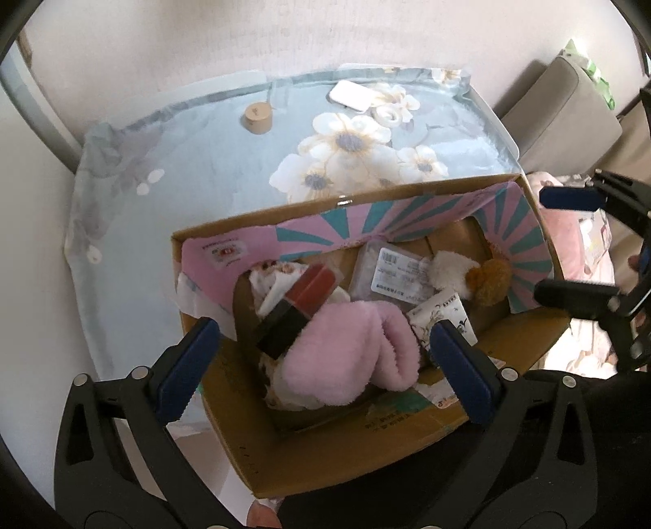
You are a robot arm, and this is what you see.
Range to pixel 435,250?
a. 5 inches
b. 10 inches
b. 10 inches
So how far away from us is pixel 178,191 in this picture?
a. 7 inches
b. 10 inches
b. 10 inches
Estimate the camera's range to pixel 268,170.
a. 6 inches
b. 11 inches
b. 11 inches
